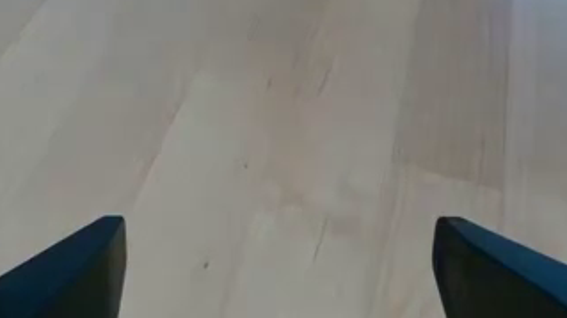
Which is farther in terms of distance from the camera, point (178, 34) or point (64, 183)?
point (178, 34)

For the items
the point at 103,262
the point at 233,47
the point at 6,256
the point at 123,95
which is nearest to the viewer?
the point at 103,262

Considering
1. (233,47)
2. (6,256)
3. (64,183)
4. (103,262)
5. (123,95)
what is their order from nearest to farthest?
(103,262)
(6,256)
(64,183)
(123,95)
(233,47)

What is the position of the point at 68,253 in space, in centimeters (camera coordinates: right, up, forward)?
(-3.2, -1.4, 8.4)

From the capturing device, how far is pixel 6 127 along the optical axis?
9.34 inches

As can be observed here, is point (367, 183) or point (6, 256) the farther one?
point (367, 183)

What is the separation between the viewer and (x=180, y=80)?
0.262 metres

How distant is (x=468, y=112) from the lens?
26.7 centimetres

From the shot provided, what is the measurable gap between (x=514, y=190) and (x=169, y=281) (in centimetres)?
14.4

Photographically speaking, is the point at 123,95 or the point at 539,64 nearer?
the point at 123,95

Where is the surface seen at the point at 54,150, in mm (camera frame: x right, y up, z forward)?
(-97, 4, 233)

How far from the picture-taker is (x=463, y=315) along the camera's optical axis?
0.099m

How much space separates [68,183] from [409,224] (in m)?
0.136

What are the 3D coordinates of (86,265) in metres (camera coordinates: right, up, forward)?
(-0.029, -0.015, 0.081)

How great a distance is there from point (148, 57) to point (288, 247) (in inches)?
4.55

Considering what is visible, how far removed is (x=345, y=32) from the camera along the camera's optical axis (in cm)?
29.0

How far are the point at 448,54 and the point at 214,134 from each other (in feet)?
0.408

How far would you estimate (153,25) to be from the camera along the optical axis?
11.04 inches

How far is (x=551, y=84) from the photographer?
28.3cm

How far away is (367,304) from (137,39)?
0.162m

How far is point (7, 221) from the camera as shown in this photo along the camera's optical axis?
213 millimetres

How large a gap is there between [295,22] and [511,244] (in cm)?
21.5

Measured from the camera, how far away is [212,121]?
25.0cm
